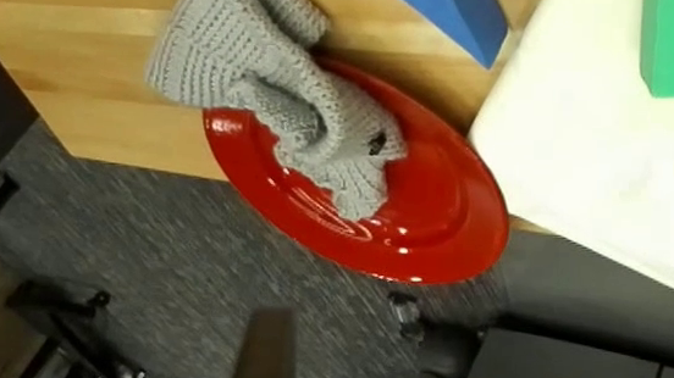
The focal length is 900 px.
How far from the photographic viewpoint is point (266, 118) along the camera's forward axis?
2.071 ft

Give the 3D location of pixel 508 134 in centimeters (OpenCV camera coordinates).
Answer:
(11.3, -3.6, 59.0)

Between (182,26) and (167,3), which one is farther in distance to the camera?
(167,3)

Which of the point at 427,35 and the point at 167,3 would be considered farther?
the point at 167,3

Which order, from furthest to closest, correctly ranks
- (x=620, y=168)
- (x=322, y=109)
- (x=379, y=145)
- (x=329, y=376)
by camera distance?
(x=329, y=376), (x=379, y=145), (x=322, y=109), (x=620, y=168)

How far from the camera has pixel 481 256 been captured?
72.4cm

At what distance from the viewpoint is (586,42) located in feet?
1.647

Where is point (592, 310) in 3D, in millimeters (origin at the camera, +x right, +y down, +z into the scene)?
(815, 387, 2798)

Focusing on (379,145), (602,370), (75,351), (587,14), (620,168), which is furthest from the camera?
(75,351)

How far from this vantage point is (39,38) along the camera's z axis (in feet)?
2.654

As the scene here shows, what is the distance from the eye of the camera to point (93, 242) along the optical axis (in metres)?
4.019

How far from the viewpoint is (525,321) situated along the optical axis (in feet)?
9.930

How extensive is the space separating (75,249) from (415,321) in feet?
5.794

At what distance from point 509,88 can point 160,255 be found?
11.093 feet

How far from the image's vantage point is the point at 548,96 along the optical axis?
0.546 metres

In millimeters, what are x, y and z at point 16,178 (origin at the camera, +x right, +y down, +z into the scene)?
(-1358, -39, 3885)

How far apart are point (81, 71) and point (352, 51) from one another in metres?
0.300

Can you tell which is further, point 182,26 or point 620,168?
point 182,26

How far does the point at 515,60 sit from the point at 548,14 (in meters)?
0.044

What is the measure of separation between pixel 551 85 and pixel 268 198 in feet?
1.091

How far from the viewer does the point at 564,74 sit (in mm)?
526

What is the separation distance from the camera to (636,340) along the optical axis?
2819mm

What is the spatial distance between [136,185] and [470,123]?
2.917 m
